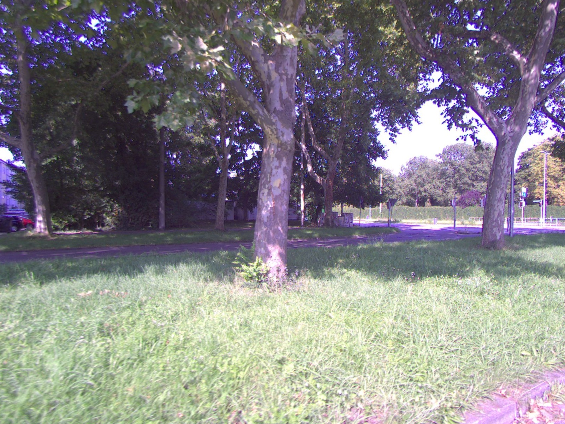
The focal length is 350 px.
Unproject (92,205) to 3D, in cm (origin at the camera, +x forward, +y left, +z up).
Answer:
(2511, 1379, 42)

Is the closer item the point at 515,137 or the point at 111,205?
the point at 515,137

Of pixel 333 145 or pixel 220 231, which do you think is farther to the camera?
pixel 333 145

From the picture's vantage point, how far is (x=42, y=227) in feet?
59.7

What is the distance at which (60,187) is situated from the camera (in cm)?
2538

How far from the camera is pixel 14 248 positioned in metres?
14.2

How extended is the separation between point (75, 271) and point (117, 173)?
18.4 metres

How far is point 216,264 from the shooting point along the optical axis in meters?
7.25

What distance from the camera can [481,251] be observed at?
409 inches

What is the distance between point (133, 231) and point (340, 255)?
15968mm

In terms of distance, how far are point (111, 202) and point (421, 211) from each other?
6564 cm

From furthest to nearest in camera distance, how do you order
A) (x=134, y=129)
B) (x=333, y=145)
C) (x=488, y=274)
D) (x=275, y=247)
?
(x=333, y=145)
(x=134, y=129)
(x=488, y=274)
(x=275, y=247)

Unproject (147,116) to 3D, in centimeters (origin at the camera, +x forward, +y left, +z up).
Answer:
(428, 167, 113)

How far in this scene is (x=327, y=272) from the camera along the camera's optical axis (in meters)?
6.92

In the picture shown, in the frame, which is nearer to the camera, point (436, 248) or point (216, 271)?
point (216, 271)

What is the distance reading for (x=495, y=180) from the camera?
470 inches

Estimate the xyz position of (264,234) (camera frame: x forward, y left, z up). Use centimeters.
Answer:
(583, 30, -36)

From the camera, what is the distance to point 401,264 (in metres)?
7.49

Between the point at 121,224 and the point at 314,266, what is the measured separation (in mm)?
21353

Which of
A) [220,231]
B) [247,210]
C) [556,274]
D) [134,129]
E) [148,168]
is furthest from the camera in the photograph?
[247,210]

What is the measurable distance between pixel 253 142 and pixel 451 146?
53.4 meters

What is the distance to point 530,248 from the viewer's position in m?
11.3

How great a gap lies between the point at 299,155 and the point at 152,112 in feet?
96.8
